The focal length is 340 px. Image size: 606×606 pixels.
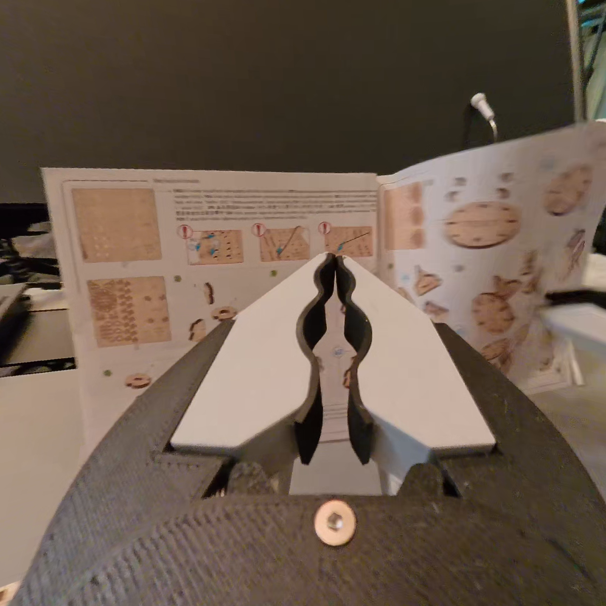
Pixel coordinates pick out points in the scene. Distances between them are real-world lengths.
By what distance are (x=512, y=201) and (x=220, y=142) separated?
168 mm

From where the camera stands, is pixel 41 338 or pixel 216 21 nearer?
pixel 216 21

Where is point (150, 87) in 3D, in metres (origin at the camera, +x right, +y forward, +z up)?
(-0.085, 0.201, 0.123)

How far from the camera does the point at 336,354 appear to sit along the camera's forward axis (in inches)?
8.35

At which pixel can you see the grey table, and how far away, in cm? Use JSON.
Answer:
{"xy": [0, 456], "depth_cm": 22.7}

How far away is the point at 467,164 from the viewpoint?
0.15m

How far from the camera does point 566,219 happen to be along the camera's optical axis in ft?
0.51

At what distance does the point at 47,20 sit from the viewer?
19.0cm

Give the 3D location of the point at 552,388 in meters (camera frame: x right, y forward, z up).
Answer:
(0.209, 0.265, -0.070)

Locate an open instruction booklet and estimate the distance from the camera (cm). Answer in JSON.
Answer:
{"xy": [216, 257], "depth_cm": 19.8}

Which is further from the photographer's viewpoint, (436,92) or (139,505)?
(436,92)

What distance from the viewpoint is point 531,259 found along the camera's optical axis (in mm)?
163

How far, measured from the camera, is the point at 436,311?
18.7cm

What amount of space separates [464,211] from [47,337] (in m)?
0.37

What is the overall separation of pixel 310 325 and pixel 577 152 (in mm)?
149

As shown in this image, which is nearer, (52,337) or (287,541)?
(287,541)

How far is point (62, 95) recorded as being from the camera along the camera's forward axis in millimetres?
191

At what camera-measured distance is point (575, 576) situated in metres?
0.04

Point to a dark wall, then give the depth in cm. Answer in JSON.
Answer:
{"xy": [242, 15], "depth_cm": 21.2}

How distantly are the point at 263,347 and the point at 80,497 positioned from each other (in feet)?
0.14
